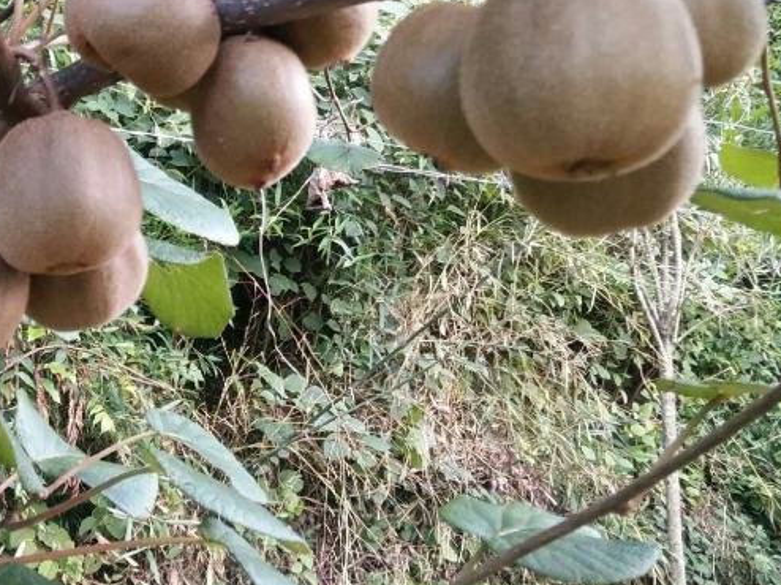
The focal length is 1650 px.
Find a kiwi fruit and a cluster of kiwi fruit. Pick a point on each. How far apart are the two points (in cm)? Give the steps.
Kiwi fruit: at (581, 67), depth: about 38.0 cm
Cluster of kiwi fruit: at (574, 83), depth: about 38.1 cm
Gap in the image plane: about 0.4 cm
Depth gap = 38.1 - 38.0 = 0.1 cm
Total distance = sqrt(gap in the image plane^2 + depth gap^2) = sqrt(0.4^2 + 0.1^2) = 0.4 cm
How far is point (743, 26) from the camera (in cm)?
42.8
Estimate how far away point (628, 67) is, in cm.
38.2
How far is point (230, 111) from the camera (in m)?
0.54
